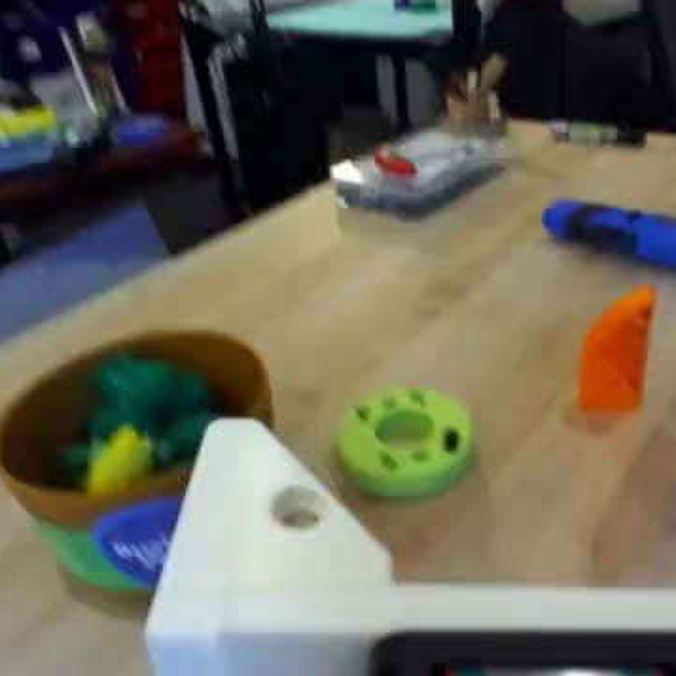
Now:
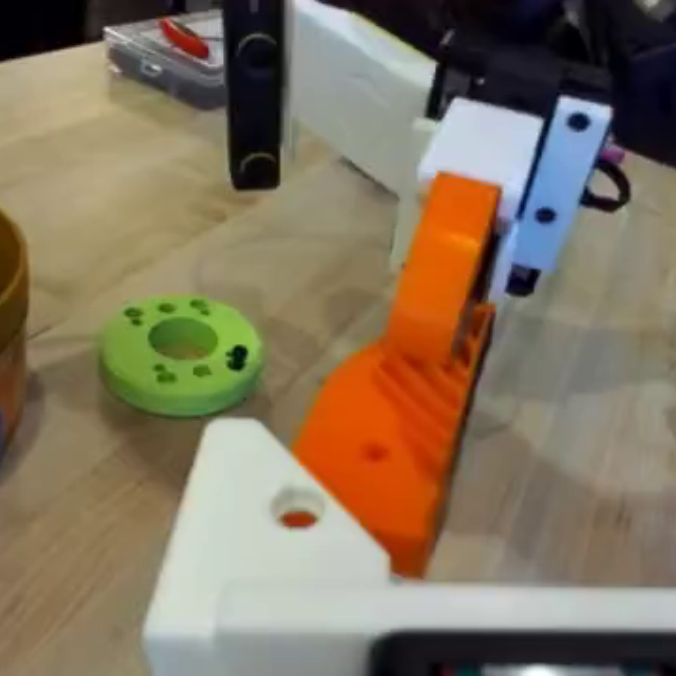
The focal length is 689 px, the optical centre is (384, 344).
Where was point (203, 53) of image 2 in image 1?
[412, 173]
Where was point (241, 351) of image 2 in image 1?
[454, 435]
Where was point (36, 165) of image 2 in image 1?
[285, 297]
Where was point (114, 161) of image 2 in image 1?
[344, 282]
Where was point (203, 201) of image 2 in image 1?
[420, 302]
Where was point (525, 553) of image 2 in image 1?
out of view
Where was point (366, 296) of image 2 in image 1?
[575, 366]
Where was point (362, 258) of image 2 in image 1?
[570, 329]
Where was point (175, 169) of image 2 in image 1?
[393, 278]
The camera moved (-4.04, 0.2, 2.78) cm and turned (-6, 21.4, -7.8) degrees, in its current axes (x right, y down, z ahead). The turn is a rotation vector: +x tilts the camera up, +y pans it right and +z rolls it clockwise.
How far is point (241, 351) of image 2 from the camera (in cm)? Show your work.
Match in image 1: (454, 435)
Lens distortion: small
Corrected for the turn = (454, 435) rotated by (6, -21.4, 7.8) degrees = (184, 354)
Shift in x = 184 - 241 = -57 px
Pixels from centre = 184 - 384 = -200 px
Depth = (focal length · move right - pixels from centre · move ahead) / shift = (689 · (-4.04) - (-200) · 2.78) / (-57) = (-2783.56 - (-556)) / (-57) = -2227.56 / (-57) = 39.1 cm
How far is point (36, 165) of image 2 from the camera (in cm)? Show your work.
Match in image 1: (285, 297)
Lens distortion: small
Corrected for the turn = (285, 297) rotated by (6, -21.4, 7.8) degrees = (4, 177)
Shift in x = 4 - 36 = -32 px
Pixels from centre = 4 - 384 = -380 px
Depth = (focal length · move right - pixels from centre · move ahead) / shift = (689 · (-4.04) - (-380) · 2.78) / (-32) = (-2783.56 - (-1056.4)) / (-32) = -1727.16 / (-32) = 54.0 cm
